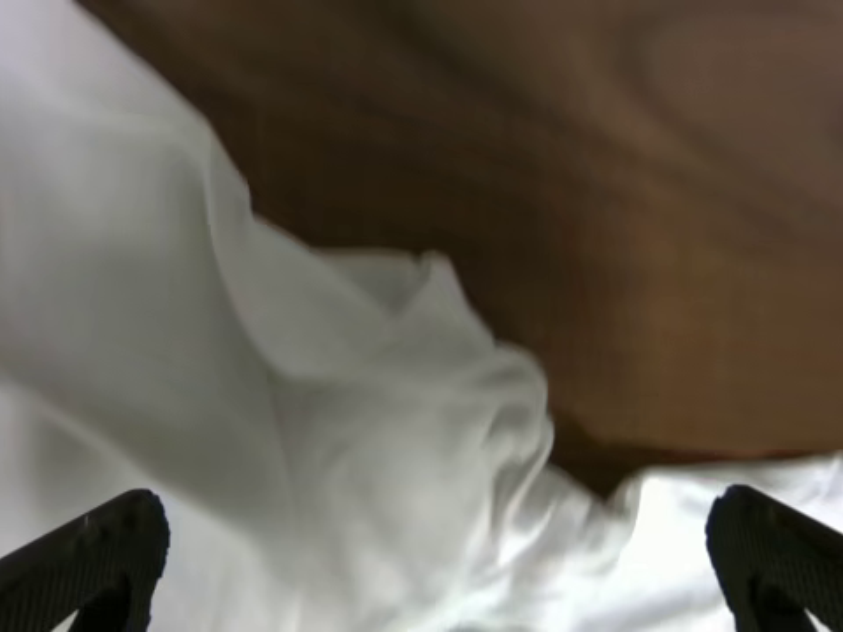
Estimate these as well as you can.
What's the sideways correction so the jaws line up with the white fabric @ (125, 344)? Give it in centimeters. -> Around 6.5 centimeters to the left.
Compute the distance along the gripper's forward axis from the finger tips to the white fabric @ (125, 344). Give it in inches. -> 1.3 inches ahead.
